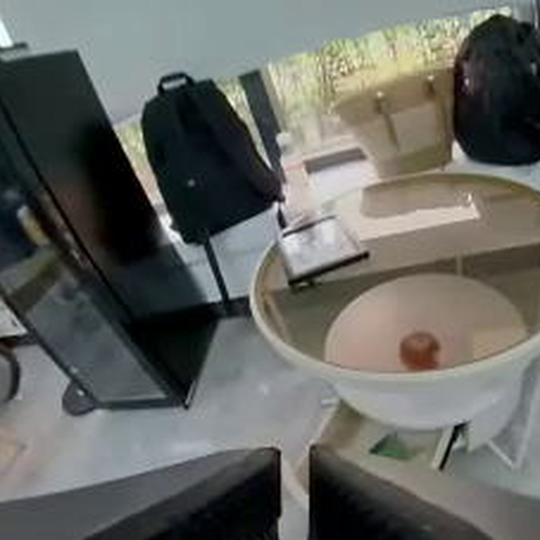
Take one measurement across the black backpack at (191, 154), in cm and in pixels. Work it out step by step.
Real span ≈ 32.7 cm
Opposite edges: (156, 172), (246, 127)
Span in the image = √((246 − 156)² + (172 − 127)²) = 101 px
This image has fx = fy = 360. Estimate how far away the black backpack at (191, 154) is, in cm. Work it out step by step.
Depth = focal length × real span / span in the image = 360 × 32.7 / 101 = 116.6 cm
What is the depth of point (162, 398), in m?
1.141
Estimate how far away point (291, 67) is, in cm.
123.3
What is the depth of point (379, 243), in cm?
75.0
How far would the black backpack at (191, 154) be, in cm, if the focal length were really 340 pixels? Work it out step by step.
Depth = focal length × real span / span in the image = 340 × 32.7 / 101 = 110.1 cm
